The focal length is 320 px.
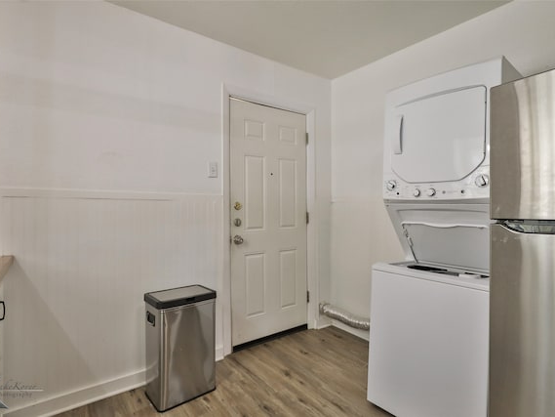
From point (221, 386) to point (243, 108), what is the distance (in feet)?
6.76

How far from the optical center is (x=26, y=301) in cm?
175

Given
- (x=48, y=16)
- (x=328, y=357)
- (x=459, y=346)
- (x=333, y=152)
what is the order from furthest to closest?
(x=333, y=152)
(x=328, y=357)
(x=48, y=16)
(x=459, y=346)

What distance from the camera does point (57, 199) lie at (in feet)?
6.02

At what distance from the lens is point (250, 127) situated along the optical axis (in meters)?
2.70

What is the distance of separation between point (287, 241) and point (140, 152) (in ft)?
4.79

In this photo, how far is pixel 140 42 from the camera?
6.95ft

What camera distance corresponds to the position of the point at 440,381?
5.19 ft

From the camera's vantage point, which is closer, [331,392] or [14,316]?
[14,316]

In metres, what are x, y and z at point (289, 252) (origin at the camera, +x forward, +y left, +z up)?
(2.97, -0.11, -0.40)

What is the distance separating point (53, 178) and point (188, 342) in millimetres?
1239

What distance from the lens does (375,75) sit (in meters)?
2.84

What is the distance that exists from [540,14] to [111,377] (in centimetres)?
340

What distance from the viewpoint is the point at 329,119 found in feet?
10.6

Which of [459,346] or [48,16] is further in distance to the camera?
[48,16]

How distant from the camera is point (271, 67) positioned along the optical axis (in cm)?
279

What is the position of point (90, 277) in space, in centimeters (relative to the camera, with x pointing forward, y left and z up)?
(193, 113, -42)

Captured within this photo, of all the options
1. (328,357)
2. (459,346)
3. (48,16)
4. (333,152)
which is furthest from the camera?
(333,152)

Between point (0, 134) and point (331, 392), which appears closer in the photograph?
point (0, 134)

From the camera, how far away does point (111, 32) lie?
2.01 meters

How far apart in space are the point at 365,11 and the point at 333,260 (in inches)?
82.7

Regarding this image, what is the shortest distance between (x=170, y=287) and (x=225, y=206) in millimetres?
715

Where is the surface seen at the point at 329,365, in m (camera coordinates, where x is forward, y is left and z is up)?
(2.38, -0.38, -1.16)
